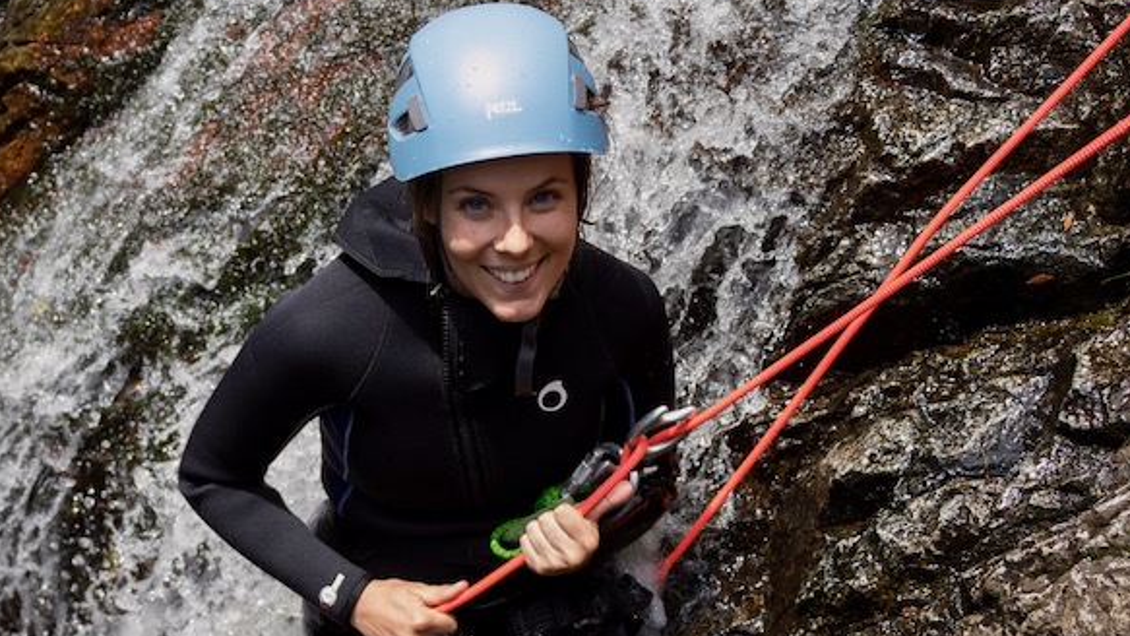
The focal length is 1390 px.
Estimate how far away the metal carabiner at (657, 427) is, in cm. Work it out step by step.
Opposite edges: (643, 459), (696, 408)
True span ≈ 14.9 cm
Span in pixels = √((696 − 643)² + (459 − 408)²) = 74 px
Distance = focal length × true span ÷ span in pixels = 1390 × 14.9 ÷ 74 = 279.9 cm
